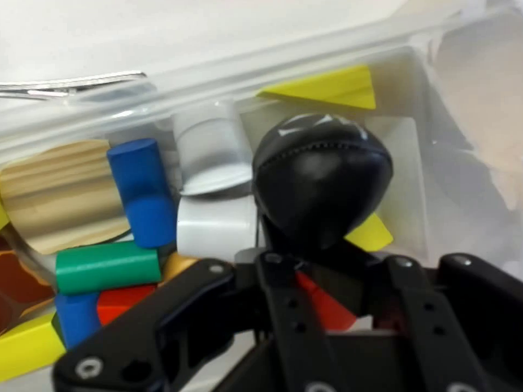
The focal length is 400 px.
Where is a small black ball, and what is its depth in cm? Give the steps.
Location: (322, 180)
Endpoints: (265, 218), (369, 132)
Apparent span = sqrt((369 - 265)^2 + (218 - 132)^2) = 135 px
True span: about 4.6 cm
Depth = focal length * true span / apparent span = 400 * 4.6 / 135 = 13.6 cm
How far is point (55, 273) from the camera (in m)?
0.243
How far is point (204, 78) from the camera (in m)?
0.237
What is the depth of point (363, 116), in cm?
24.6
